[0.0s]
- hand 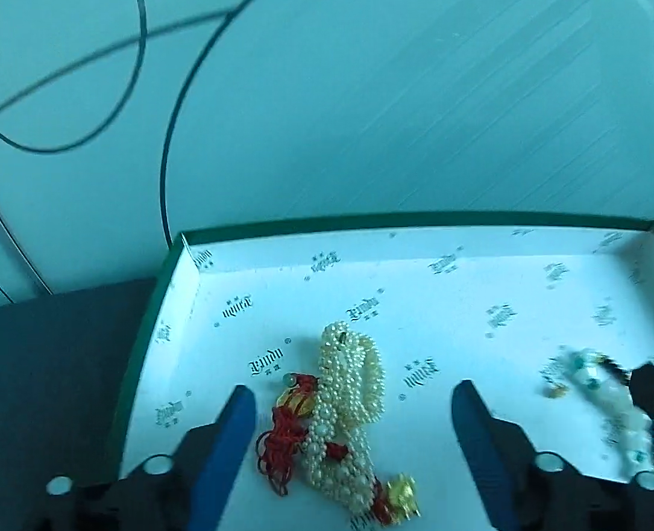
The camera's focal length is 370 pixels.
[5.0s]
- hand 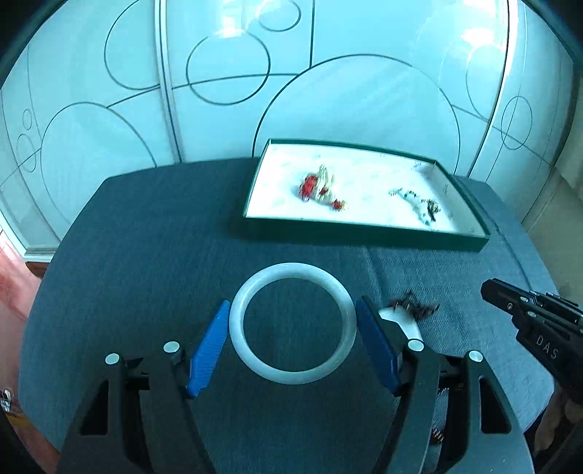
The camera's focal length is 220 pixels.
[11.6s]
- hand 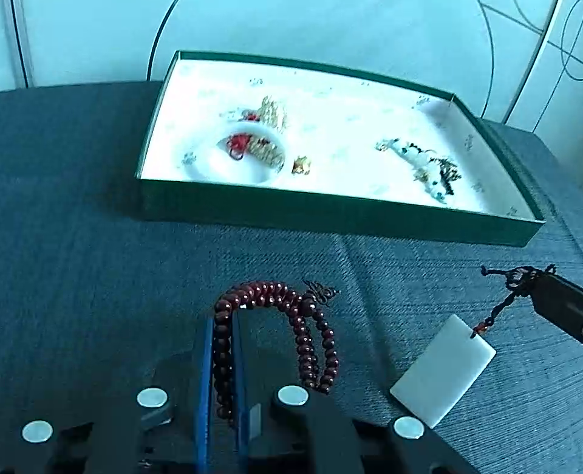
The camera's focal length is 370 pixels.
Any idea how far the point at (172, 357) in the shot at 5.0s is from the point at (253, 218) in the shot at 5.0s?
My estimate is 0.168 metres.
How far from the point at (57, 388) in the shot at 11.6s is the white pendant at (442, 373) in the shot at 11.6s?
It's about 0.189 metres.
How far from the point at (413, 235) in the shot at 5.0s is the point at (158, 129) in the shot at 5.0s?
Roughly 0.475 metres in a straight line.
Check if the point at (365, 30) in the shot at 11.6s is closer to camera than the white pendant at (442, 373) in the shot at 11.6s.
No.
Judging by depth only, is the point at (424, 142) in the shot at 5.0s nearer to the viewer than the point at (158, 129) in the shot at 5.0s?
No.
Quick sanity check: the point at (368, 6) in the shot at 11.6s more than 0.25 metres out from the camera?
Yes.
